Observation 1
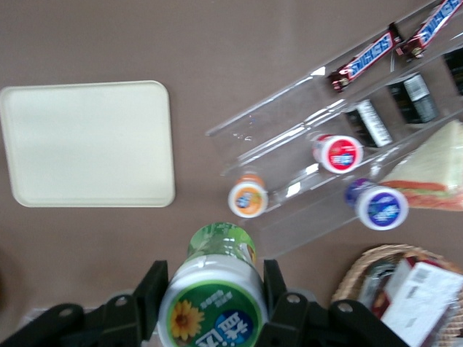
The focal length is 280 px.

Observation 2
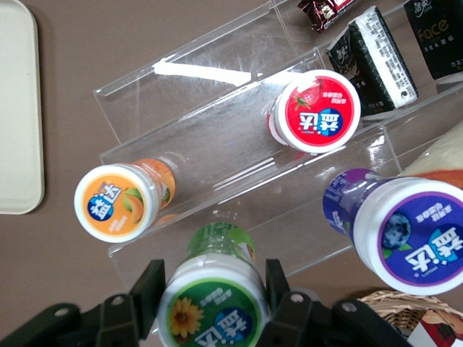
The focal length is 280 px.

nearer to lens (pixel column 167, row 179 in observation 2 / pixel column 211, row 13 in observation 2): Pixel column 167, row 179 in observation 2
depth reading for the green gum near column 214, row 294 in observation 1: 0.126 meters
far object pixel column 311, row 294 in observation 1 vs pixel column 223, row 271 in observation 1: Pixel column 311, row 294 in observation 1
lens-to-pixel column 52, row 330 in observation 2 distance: 0.090 meters
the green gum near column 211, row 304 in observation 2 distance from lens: 0.126 meters
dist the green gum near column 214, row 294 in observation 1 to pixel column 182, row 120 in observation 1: 0.501 meters
